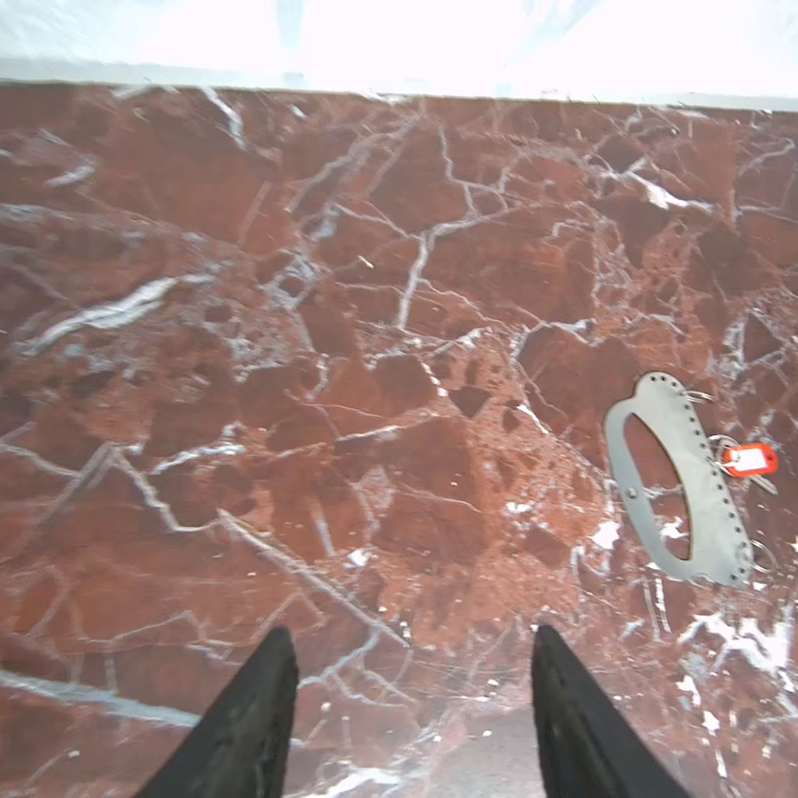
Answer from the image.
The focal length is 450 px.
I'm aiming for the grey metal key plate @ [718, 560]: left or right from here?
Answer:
right
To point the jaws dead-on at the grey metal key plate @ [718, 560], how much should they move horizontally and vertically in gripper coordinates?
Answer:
right: 224 millimetres, then down: 156 millimetres
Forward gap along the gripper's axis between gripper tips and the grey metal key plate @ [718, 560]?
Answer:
176 millimetres
